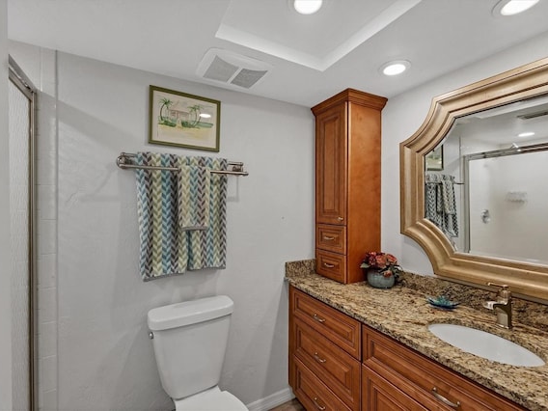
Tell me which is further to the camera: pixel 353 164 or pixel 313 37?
pixel 353 164

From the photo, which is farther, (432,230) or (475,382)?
(432,230)

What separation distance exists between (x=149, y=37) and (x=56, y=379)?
5.79 ft

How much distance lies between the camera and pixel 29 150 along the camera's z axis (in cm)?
133

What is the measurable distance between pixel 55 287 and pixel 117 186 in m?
0.59

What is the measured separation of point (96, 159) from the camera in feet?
4.99

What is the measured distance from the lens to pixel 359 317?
4.52 feet

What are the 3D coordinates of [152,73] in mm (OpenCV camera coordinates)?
(-713, -778, 1653)

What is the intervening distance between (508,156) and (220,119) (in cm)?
163

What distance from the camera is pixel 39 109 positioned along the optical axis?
1.40m

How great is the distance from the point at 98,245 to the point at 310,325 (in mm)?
1354

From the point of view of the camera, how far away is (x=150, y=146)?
5.42 ft

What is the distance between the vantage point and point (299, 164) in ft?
6.94

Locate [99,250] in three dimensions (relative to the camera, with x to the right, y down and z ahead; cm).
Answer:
(-94, 24, 153)

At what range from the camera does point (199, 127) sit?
1.77 metres

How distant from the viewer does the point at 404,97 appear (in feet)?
6.10

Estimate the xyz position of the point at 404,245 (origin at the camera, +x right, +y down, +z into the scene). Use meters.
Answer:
(0.89, 0.27, 1.86)

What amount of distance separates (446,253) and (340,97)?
1194 millimetres

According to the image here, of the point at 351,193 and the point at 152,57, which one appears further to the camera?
the point at 351,193

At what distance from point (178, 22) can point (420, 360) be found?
68.6 inches

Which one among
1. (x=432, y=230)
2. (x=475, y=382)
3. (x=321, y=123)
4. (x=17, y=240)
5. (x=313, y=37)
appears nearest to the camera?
(x=475, y=382)

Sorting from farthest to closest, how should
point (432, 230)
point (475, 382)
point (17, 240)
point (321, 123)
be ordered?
point (321, 123)
point (432, 230)
point (17, 240)
point (475, 382)

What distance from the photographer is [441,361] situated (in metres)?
1.01
